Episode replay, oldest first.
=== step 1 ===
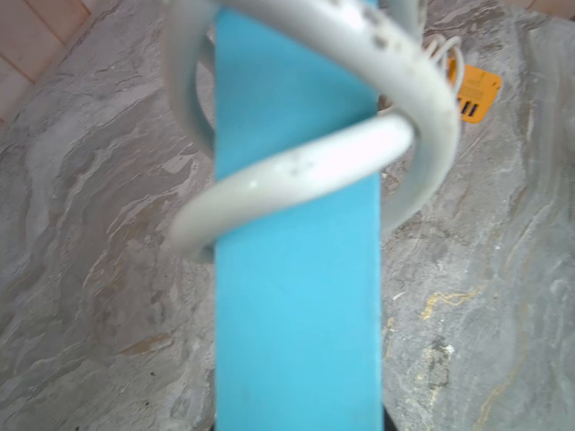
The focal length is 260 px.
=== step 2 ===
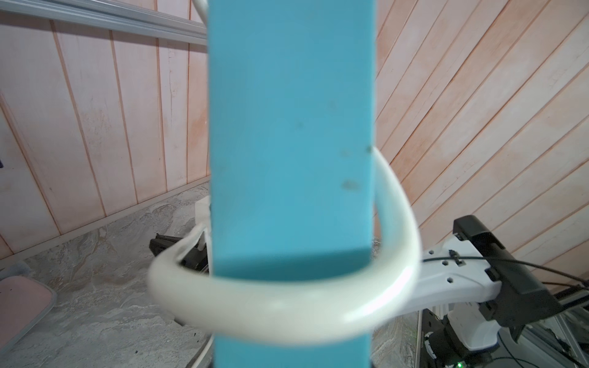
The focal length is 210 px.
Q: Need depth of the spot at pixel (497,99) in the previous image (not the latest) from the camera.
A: roughly 33.2 centimeters
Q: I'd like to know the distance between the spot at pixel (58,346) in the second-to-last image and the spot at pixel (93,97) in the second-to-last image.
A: roughly 27.2 centimeters
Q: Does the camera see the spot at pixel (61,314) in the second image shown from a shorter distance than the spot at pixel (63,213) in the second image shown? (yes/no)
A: yes
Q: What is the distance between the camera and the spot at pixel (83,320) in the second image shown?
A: roughly 33.2 centimeters
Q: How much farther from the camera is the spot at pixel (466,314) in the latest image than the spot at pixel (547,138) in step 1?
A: 5.7 centimeters
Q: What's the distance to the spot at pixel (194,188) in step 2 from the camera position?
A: roughly 60.9 centimeters
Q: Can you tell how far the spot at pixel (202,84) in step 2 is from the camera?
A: roughly 49.9 centimeters
